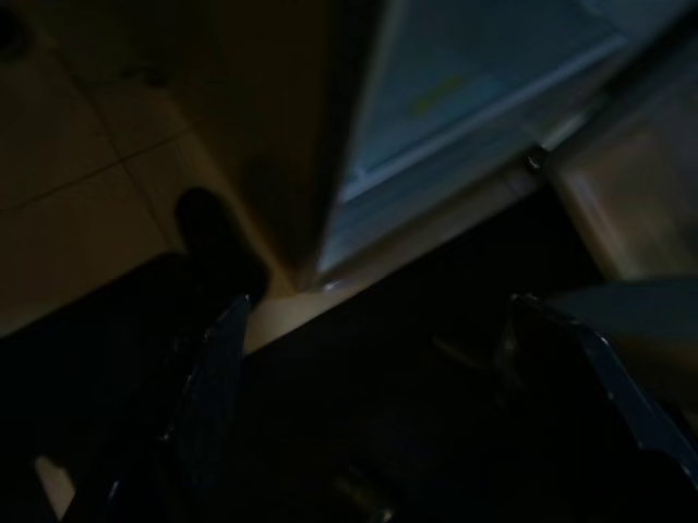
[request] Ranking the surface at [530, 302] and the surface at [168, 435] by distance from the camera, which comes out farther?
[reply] surface at [530, 302]
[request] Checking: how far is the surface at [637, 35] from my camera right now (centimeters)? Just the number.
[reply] 51.0
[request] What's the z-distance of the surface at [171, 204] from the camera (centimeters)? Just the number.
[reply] 68.1
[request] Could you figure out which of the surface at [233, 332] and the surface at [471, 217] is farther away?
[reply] surface at [471, 217]
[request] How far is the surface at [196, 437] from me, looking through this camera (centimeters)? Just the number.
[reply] 7.3
